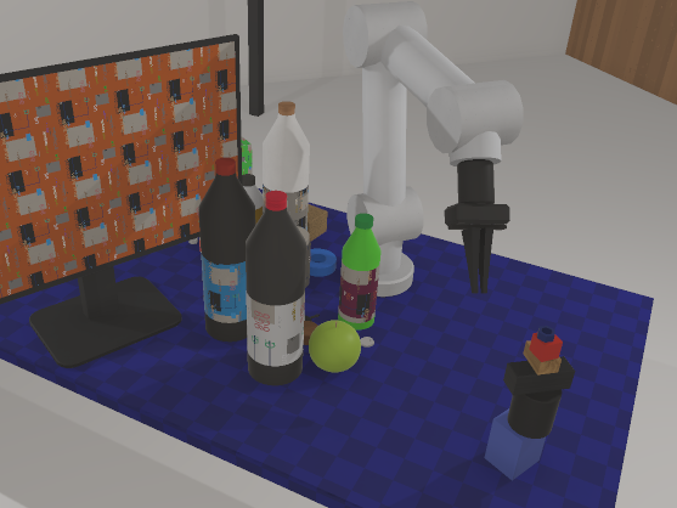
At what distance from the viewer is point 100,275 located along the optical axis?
1176mm

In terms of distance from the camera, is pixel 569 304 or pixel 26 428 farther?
pixel 26 428

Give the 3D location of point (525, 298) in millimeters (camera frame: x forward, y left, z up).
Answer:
(1344, -348, -82)

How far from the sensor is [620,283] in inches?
103.96

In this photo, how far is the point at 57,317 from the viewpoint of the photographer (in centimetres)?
120.4

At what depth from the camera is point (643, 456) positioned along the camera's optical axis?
1.945m

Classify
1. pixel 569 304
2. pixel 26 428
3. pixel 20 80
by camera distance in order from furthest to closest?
pixel 26 428 → pixel 569 304 → pixel 20 80

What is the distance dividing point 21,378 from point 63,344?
1047 millimetres

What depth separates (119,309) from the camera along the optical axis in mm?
1233

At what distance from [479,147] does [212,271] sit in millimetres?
450

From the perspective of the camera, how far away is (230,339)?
3.901ft

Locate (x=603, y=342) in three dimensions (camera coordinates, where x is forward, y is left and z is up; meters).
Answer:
(1.247, -0.455, -0.151)

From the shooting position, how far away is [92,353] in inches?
44.65

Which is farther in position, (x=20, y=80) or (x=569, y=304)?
(x=569, y=304)

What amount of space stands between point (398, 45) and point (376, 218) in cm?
29.3

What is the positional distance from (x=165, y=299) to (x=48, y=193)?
30.7 centimetres

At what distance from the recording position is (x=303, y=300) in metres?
1.059

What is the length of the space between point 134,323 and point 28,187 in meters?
0.301

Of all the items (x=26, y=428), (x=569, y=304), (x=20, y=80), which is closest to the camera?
(x=20, y=80)

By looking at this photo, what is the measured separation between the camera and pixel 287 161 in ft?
4.213

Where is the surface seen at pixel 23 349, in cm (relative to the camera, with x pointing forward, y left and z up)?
(114.7, 51.3, -15.5)

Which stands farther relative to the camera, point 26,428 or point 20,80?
point 26,428

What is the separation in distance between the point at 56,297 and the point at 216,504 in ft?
2.412
